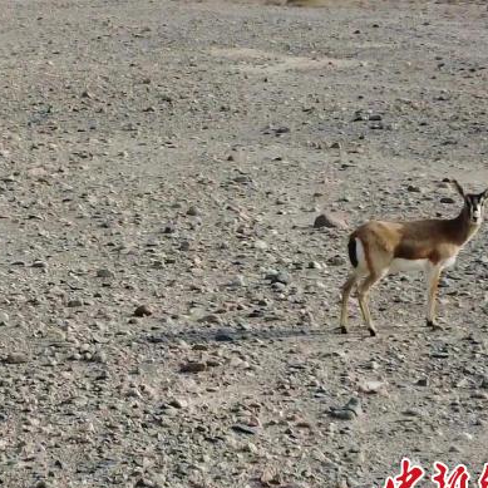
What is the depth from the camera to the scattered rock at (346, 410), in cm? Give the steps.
Edges: (328, 414), (359, 400)
True span across the view ≈ 32.1 cm
Apparent span = √((359 - 328)² + (414 - 400)²) = 34 px
Focal length ≈ 1270 px
Distance = focal length · true span / apparent span = 1270 · 32.1 / 34 = 1199.0 cm
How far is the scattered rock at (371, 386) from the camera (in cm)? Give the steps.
Edges: (358, 387), (386, 387)
True span across the view ≈ 27.0 cm
Apparent span = 386 - 358 = 28 px
Distance = focal length · true span / apparent span = 1270 · 27.0 / 28 = 1224.6 cm
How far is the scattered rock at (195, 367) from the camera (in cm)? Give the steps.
Edges: (179, 367), (207, 367)
True span across the view ≈ 28.0 cm
Apparent span = 207 - 179 = 28 px
Distance = focal length · true span / apparent span = 1270 · 28.0 / 28 = 1270.0 cm
